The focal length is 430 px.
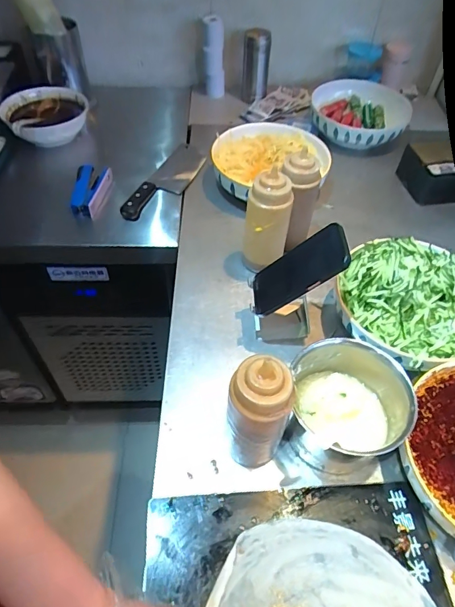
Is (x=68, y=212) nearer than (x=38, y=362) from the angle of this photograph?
Yes

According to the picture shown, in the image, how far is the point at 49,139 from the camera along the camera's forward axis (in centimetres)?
88.7

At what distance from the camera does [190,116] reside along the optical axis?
1057mm

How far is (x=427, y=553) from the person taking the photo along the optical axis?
17.42 inches

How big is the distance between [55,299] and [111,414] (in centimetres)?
62.7

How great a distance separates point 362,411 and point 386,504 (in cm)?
10.4

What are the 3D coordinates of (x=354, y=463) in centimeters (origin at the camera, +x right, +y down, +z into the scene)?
(15.5, 19.5, 51.8)

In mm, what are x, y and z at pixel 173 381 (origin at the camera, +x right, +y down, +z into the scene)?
(-74, 107, 588)

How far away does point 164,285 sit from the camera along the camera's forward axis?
826mm

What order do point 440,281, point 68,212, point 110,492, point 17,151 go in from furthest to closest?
point 110,492 > point 17,151 > point 68,212 > point 440,281

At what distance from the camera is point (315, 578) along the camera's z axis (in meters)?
0.425

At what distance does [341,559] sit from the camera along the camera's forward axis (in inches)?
17.13

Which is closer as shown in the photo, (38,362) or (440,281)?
(440,281)

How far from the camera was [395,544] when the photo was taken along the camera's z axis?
44.7 centimetres

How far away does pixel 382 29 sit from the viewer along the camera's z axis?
1005 millimetres

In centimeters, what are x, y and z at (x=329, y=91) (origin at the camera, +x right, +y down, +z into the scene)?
(24.4, -50.4, 101.6)

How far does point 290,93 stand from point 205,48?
0.783 ft

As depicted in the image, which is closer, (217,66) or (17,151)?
(17,151)

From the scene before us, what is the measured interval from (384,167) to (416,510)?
2.317 feet

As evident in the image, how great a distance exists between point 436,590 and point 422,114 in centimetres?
112.0

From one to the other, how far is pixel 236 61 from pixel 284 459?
36.80 inches

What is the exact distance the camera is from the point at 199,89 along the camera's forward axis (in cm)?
110.3

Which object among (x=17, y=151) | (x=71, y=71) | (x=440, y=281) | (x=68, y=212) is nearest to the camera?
(x=440, y=281)
